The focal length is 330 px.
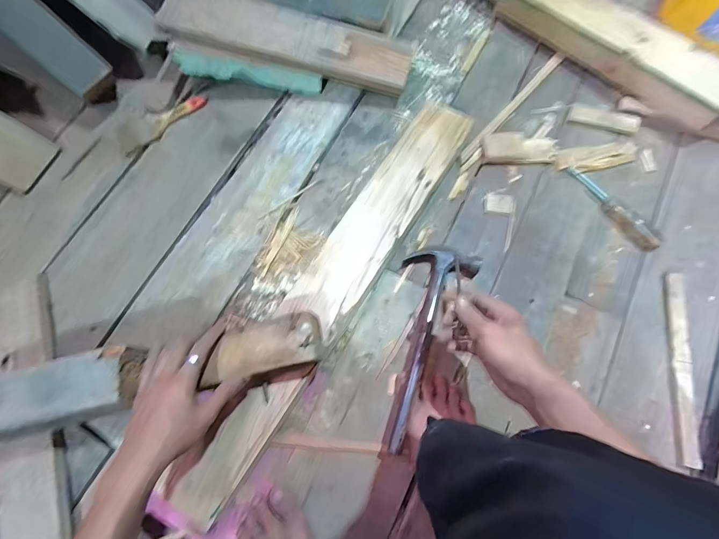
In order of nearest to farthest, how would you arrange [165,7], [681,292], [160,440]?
[160,440]
[681,292]
[165,7]

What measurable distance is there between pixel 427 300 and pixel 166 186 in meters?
0.54

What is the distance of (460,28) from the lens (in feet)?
2.39

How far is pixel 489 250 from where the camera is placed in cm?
58.7

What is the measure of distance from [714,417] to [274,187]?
789 mm

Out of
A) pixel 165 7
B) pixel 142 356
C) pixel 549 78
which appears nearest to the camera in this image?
pixel 142 356

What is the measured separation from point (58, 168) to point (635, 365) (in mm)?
1118

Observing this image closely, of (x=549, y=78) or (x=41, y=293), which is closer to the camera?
(x=41, y=293)

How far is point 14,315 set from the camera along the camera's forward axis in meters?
0.56

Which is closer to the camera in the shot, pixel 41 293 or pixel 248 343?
pixel 248 343

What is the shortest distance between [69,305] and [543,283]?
82.6 cm

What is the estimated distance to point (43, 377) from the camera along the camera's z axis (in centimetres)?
41.5

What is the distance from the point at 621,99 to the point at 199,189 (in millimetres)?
842

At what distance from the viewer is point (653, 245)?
56.9 centimetres

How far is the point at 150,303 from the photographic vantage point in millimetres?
584

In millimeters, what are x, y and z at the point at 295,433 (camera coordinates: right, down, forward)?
(-99, 254, 515)

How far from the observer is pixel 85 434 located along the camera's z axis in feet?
1.70

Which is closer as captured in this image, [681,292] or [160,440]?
[160,440]

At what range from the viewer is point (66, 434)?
1.663 feet

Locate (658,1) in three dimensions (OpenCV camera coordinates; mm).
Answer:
(629, -565, 700)

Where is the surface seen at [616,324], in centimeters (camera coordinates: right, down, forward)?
(42.0, 9.0, 54.4)

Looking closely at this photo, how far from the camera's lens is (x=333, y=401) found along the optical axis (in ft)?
1.73

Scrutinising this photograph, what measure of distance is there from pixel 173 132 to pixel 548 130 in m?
0.75
